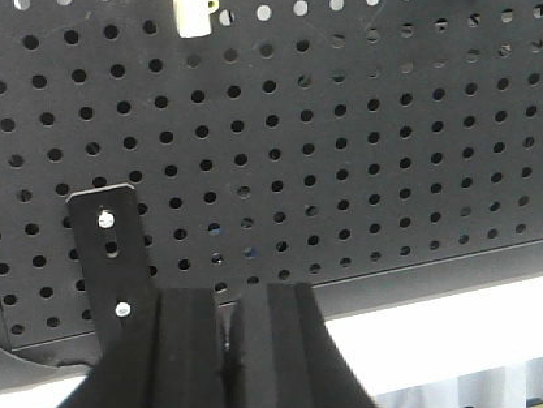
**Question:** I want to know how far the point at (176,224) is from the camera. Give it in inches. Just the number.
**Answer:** 11.3

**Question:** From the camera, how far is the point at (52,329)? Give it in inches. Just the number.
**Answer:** 11.4

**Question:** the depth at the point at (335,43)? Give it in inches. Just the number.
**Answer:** 10.8

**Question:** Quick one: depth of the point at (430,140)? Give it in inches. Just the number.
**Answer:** 12.0

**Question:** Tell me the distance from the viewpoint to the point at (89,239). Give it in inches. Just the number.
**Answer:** 10.8

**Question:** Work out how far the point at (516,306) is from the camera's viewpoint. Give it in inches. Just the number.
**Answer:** 13.4

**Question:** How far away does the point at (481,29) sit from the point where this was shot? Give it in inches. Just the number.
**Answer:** 11.4

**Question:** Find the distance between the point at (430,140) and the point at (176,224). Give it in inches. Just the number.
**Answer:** 4.9

